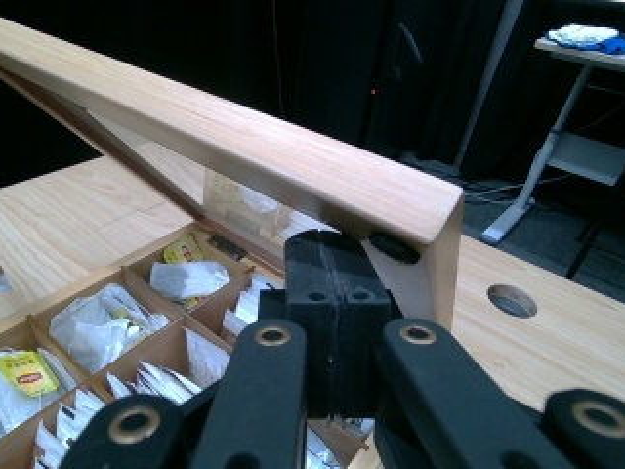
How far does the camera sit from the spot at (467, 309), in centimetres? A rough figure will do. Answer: about 43 centimetres
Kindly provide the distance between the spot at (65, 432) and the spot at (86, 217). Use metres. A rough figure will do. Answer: about 0.32 metres
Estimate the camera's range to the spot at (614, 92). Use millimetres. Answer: about 1861 millimetres
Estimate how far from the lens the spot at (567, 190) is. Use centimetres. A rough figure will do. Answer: about 211 centimetres
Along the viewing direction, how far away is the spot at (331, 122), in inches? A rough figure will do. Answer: about 80 inches
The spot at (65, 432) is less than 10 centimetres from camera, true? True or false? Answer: false
